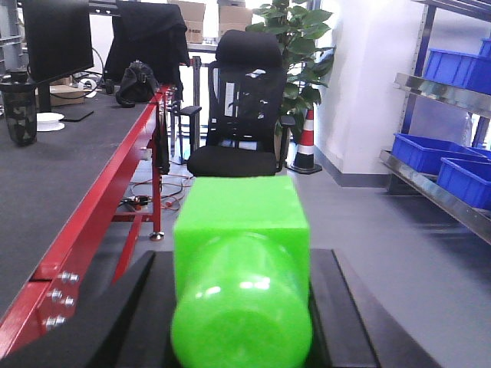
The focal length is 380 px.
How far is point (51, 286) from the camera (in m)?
0.556
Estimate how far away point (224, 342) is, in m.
0.074
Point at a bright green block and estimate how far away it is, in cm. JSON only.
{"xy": [239, 222], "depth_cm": 9.1}
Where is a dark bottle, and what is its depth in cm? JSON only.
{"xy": [19, 107], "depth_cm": 104.4}
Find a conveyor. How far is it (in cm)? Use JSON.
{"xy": [70, 169], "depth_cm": 94.6}
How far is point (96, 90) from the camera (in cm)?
183.7
